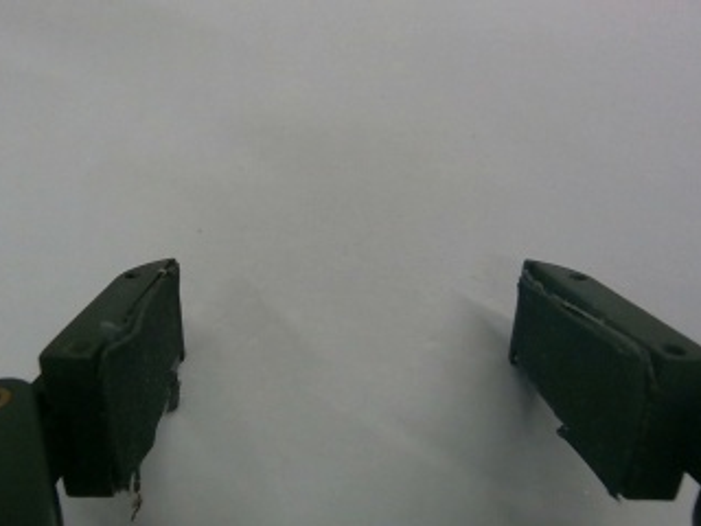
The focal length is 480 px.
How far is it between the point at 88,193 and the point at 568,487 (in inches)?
6.08

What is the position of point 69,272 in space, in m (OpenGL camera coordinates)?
(-0.079, -0.003, -0.127)

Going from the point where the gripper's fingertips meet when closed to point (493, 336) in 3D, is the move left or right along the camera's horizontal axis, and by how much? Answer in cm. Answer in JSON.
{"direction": "right", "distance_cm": 4.1}

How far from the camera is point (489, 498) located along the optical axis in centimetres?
11.7

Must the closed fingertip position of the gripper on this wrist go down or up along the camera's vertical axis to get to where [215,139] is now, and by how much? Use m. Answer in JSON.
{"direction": "up", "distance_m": 0.049}

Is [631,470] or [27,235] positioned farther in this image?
[27,235]

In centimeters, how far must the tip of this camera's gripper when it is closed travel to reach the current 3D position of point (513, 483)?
6.2

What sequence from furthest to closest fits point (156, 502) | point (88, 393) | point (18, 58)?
point (18, 58), point (156, 502), point (88, 393)

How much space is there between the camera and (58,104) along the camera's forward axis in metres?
0.15

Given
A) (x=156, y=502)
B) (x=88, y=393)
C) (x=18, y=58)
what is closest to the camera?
(x=88, y=393)

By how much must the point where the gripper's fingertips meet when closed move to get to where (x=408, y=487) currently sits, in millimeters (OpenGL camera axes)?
(15, -45, -1)

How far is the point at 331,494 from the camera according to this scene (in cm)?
11.1

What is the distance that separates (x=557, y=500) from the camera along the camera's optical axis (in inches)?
4.69

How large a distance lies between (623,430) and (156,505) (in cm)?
9.5

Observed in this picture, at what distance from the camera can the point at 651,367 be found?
0.219 feet

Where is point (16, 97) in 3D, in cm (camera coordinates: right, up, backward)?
(-11.3, 5.6, -15.0)

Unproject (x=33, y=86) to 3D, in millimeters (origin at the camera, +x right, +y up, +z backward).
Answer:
(-109, 61, -153)

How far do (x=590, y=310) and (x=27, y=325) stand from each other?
0.427 ft

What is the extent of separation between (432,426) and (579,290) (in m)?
0.06

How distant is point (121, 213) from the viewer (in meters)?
0.14

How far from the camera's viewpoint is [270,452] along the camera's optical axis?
0.11 metres

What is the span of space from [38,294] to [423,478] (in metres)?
0.11

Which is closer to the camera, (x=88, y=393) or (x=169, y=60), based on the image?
(x=88, y=393)

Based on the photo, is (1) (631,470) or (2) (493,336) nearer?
(1) (631,470)

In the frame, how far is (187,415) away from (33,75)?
130 millimetres

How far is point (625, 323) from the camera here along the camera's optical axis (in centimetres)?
7.4

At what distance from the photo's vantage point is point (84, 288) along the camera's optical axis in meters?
0.13
